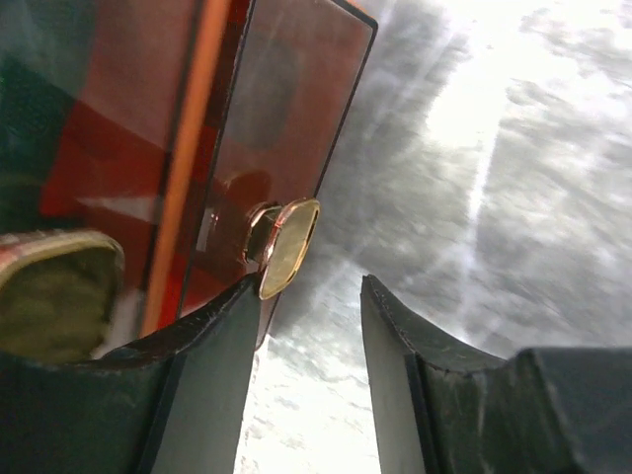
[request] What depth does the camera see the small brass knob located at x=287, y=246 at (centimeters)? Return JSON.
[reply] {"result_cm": 13.6}
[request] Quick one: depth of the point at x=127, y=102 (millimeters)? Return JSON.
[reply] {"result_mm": 85}
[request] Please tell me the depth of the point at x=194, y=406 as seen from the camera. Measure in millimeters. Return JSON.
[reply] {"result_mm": 75}
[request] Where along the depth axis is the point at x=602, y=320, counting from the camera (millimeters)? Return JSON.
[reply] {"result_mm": 130}
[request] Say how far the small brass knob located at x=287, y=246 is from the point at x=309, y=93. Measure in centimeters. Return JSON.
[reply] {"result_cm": 5.2}
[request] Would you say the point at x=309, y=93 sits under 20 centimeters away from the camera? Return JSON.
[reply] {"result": true}
